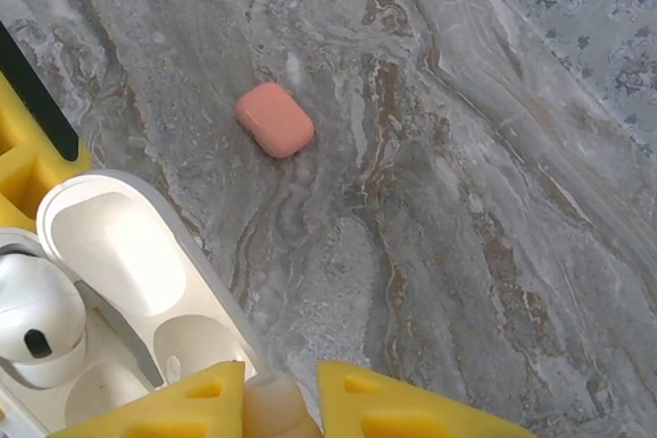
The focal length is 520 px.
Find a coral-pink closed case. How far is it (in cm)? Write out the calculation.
Position in the image: (276, 119)
Endpoints: (249, 92), (300, 149)
Span in the image = √((300 − 249)² + (149 − 92)²) = 76 px
True span ≈ 5.9 cm
Distance = focal length × true span / span in the image = 520 × 5.9 / 76 = 40.4 cm
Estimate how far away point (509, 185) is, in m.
0.438
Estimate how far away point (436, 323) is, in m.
0.375
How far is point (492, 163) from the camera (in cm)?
44.3
